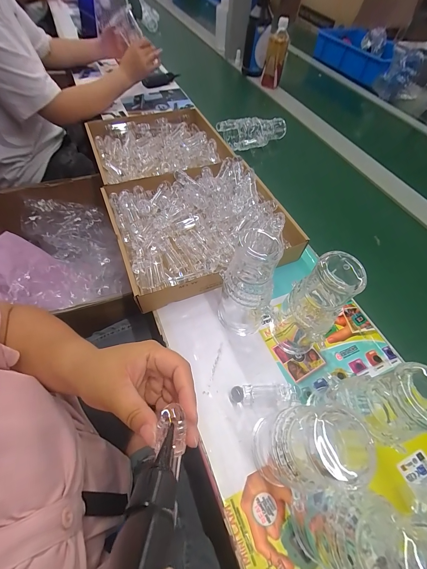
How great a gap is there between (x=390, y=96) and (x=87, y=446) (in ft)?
5.012

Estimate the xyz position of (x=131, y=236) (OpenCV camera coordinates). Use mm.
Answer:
(-149, -87, 463)

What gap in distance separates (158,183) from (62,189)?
0.385 metres

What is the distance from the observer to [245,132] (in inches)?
27.60

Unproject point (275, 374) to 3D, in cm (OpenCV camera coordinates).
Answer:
(9.2, 13.3, 37.9)

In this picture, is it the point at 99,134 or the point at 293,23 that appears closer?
the point at 99,134

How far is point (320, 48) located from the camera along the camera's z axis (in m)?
1.110

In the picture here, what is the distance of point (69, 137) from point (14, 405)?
965mm

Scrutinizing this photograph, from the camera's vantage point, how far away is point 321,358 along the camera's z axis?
39.8 cm

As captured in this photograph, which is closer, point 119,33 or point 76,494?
point 76,494

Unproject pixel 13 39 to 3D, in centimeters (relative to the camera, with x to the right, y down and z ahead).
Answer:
(-43.9, -53.6, 55.9)

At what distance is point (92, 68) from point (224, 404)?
1.161 metres

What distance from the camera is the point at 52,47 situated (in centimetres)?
82.4

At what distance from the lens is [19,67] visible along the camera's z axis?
58.1cm

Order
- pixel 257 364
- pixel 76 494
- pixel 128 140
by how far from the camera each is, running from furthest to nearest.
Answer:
pixel 128 140, pixel 257 364, pixel 76 494

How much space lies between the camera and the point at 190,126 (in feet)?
2.345

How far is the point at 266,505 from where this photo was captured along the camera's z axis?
0.299 m

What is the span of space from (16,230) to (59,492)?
0.727 metres

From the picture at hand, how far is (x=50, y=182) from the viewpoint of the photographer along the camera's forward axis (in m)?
0.715

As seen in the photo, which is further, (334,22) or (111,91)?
(334,22)

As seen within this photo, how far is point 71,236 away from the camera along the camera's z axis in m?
0.731

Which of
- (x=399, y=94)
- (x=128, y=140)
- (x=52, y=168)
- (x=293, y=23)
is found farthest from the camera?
(x=293, y=23)

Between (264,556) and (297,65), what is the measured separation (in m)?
1.629
